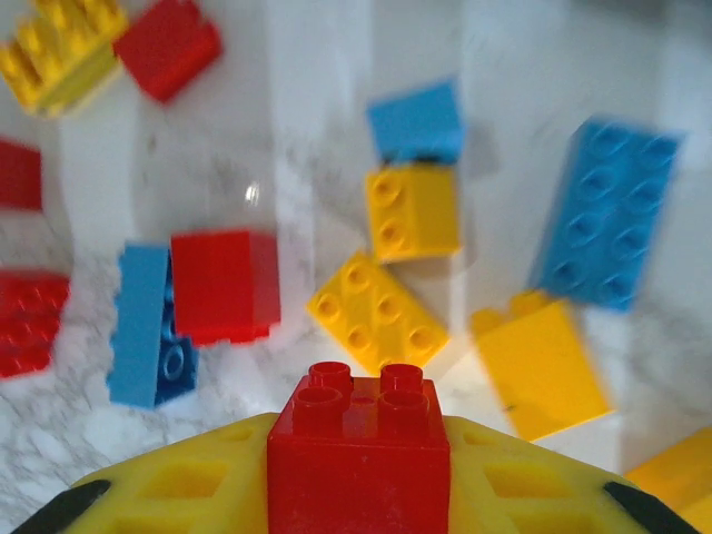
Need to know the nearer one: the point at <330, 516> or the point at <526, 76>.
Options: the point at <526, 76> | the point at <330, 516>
the point at <330, 516>
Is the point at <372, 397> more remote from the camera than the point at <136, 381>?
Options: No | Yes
No
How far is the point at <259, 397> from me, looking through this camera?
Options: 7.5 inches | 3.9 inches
7.5 inches
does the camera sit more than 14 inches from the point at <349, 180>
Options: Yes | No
No
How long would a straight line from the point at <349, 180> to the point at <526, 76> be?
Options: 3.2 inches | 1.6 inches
3.2 inches
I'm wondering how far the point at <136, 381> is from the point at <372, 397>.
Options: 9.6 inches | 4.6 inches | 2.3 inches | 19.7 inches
4.6 inches
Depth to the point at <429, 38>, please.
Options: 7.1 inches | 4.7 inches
7.1 inches
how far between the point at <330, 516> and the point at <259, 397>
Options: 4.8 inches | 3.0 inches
4.8 inches
